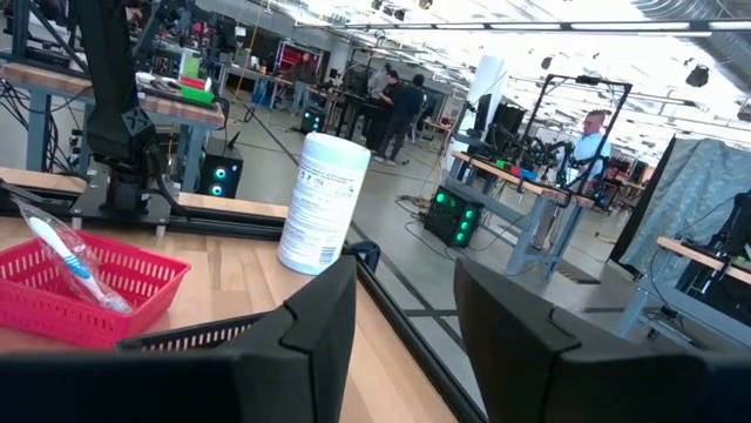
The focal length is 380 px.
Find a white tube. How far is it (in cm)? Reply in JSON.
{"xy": [335, 159], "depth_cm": 56.8}
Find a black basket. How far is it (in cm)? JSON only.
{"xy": [207, 335], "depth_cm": 35.9}
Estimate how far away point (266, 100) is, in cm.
494.3
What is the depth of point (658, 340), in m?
2.801
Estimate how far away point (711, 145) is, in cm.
335.2
